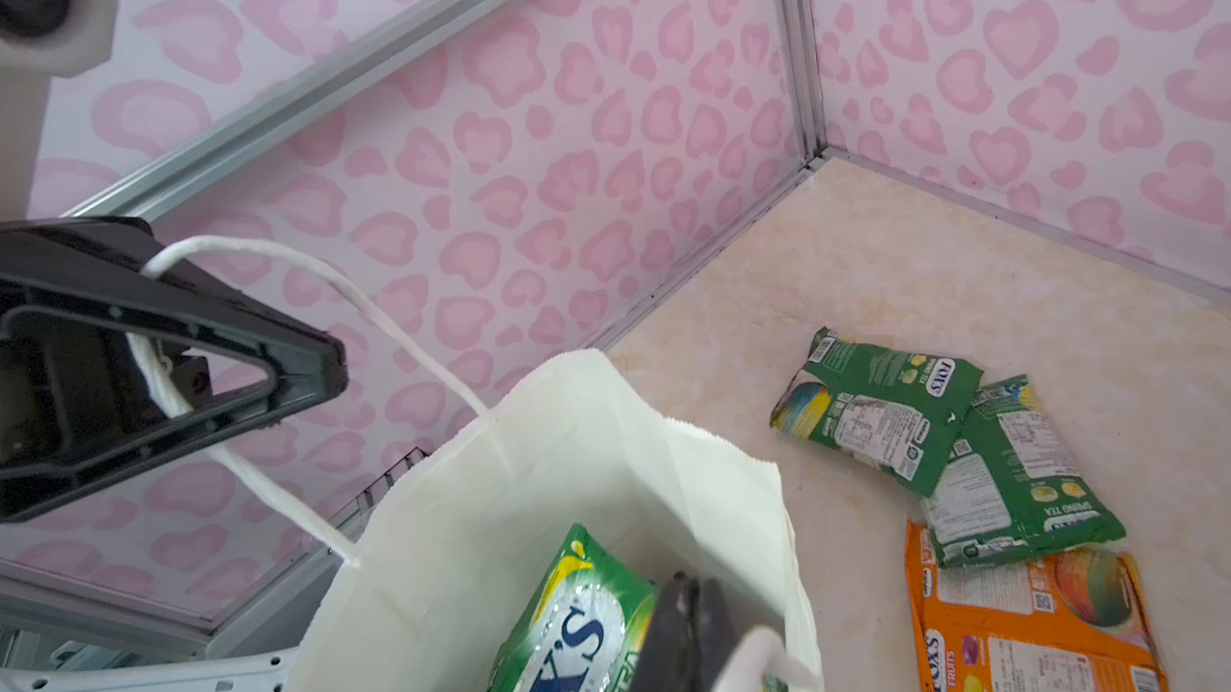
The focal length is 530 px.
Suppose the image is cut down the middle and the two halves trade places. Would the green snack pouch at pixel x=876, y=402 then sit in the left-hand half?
Yes.
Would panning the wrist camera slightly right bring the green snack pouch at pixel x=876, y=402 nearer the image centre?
Yes.
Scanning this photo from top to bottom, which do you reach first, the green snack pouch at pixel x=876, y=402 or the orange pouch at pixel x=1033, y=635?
The green snack pouch.
